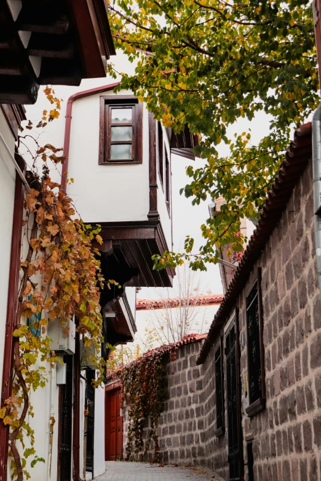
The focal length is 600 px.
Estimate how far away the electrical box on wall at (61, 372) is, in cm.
733.6
